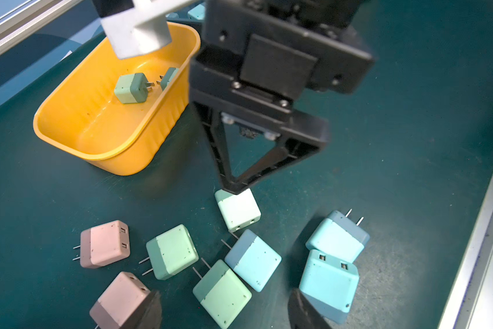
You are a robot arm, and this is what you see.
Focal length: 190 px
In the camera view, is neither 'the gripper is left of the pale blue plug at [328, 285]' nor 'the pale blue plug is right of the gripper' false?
yes
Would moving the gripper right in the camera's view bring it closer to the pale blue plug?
yes
